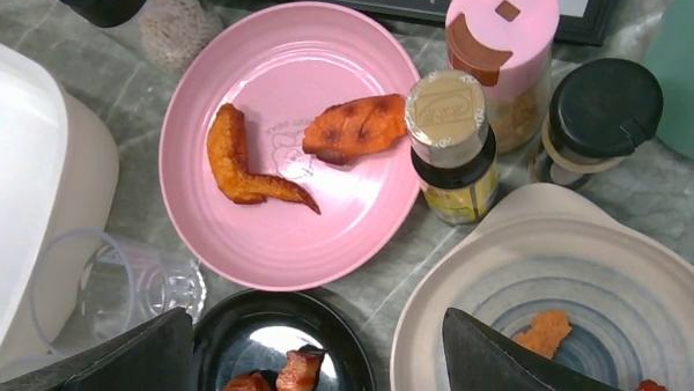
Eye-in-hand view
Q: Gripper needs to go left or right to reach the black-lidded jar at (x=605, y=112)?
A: Right.
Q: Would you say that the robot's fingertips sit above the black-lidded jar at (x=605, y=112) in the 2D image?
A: No.
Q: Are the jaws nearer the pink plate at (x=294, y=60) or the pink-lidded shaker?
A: The pink-lidded shaker.
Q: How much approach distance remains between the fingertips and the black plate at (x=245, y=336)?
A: 89 mm.
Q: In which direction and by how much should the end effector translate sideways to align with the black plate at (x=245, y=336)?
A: Left by 59 mm.
